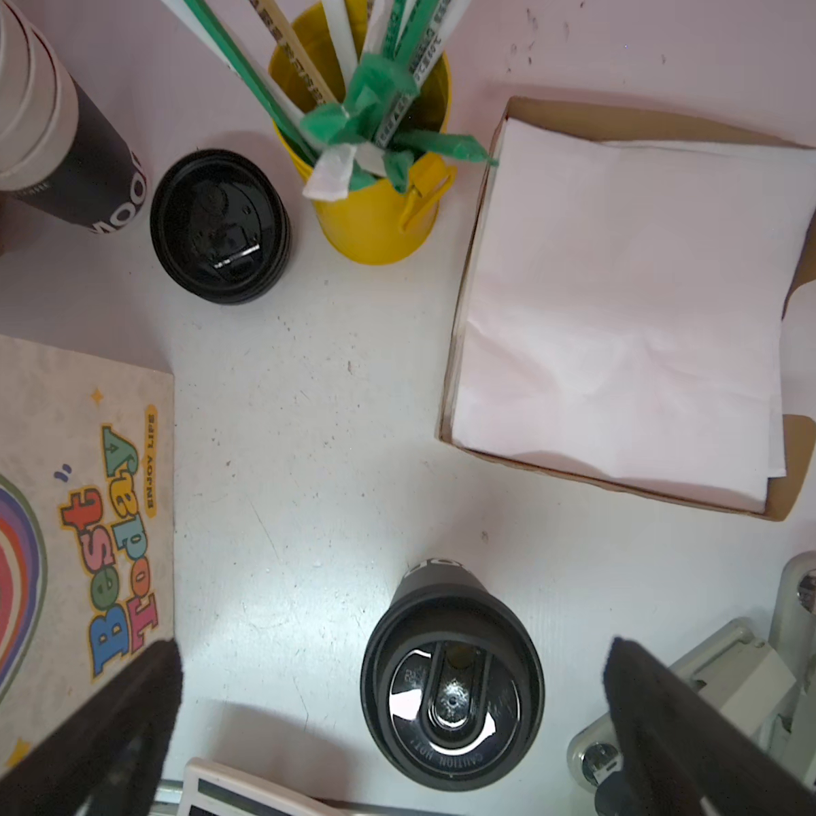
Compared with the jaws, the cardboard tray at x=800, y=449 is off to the right.
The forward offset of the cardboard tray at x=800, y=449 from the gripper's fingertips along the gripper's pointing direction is 17.5 centimeters.
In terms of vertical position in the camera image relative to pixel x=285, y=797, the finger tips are further up.
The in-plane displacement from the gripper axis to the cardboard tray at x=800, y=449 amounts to 24.5 centimeters right and 5.7 centimeters down.
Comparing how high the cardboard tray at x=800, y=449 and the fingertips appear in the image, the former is higher.
